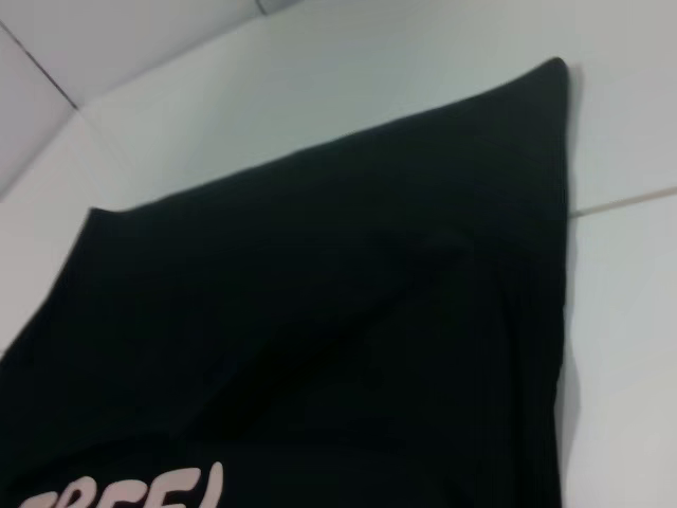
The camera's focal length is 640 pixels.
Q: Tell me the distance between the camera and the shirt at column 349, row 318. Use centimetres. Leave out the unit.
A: 38.6
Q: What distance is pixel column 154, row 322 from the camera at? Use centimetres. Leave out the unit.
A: 49.7
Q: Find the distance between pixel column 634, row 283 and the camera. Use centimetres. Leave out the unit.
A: 30.7
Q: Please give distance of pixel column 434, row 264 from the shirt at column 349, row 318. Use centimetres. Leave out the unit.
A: 6.0
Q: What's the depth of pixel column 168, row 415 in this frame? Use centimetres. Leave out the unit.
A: 40.7
